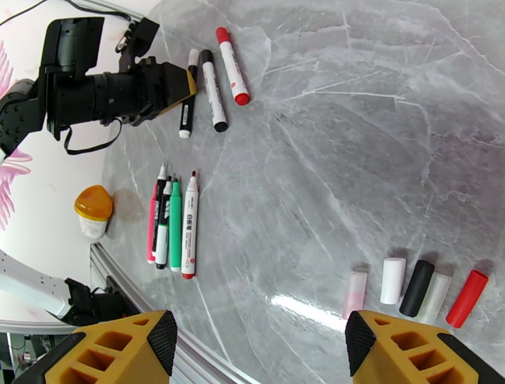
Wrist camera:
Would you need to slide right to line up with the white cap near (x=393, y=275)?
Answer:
yep
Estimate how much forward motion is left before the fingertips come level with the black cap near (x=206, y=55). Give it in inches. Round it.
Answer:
13 inches
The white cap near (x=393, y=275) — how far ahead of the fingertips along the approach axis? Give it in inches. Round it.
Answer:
2 inches
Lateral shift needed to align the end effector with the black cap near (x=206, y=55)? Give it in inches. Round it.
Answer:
left 3 inches
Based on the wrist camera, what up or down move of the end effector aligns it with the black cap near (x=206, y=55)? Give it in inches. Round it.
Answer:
up 4 inches
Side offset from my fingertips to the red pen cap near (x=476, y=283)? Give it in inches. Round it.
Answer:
right 5 inches
